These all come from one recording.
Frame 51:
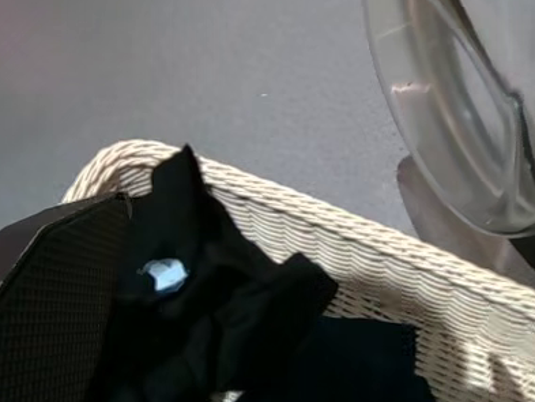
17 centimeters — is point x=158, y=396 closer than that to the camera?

Nope

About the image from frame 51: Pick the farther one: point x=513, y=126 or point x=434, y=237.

Point x=434, y=237

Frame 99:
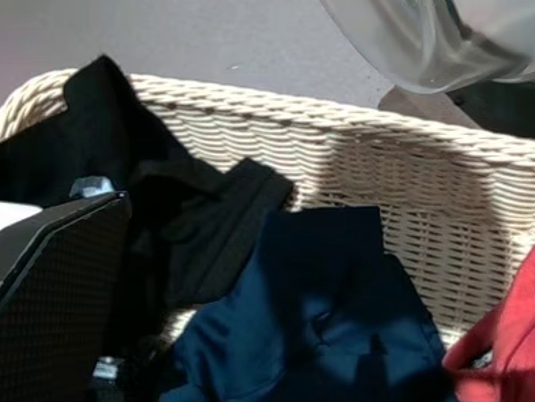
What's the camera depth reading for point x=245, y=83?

79.1 centimeters

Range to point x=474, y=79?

25.1 centimeters

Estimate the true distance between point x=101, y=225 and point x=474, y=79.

21.3 centimeters

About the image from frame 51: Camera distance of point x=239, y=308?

34.5 centimeters

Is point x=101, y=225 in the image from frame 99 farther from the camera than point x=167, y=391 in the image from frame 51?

Nope

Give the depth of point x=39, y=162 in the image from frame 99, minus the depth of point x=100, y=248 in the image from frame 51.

19.3 centimeters

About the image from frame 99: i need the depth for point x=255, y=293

28.3 centimeters

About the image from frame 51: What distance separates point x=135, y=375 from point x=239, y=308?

7.0 centimeters

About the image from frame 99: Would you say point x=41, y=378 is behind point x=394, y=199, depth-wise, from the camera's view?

Nope

